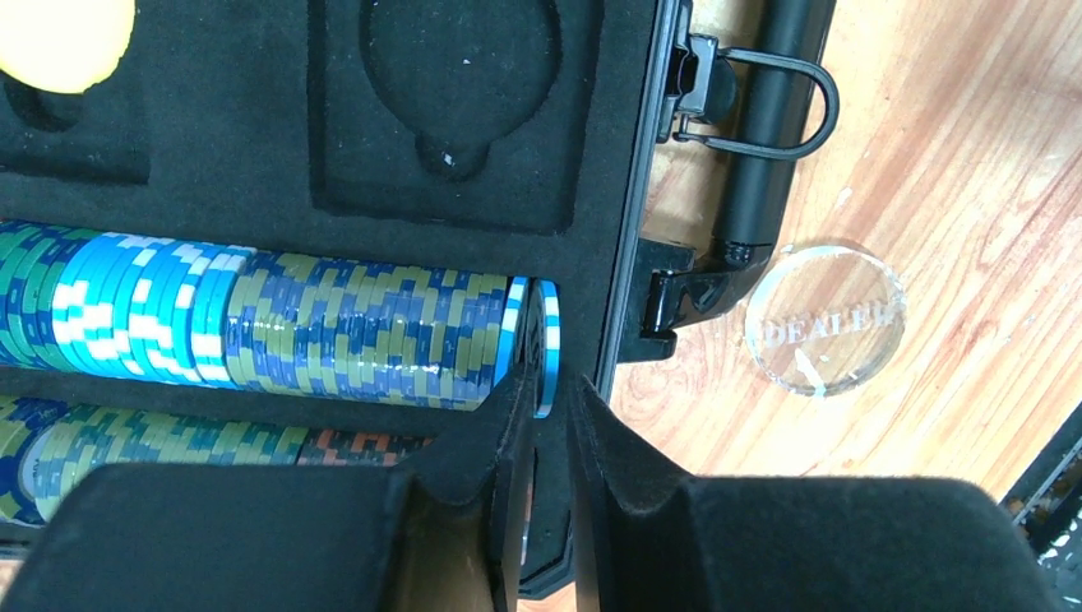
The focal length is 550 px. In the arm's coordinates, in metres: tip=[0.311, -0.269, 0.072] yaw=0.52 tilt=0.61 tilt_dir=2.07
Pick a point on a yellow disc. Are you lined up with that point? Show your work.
Yellow disc: at (65, 37)
Where the gripper would land, going straight down: (548, 380)
Error right in the image ≈ -0.122 m
Error up in the image ≈ 0.086 m
Image right, in the arm's axes = (cos(yaw), sin(yaw)) = (cos(0.52), sin(0.52)) = (0.868, 0.497)
Image up, in the arm's axes = (-sin(yaw), cos(yaw)) = (-0.497, 0.868)
Move = error right × image right + error up × image up = -0.122 × (0.868, 0.497) + 0.086 × (-0.497, 0.868) = (-0.149, 0.014) m
Goal = tip + move = (0.311, -0.269) + (-0.149, 0.014) = (0.162, -0.255) m
Length of the move = √((-0.149)² + 0.014²) = 0.150 m
Lined up (within 0.02 m)? 0.150 ≥ 0.02, so no
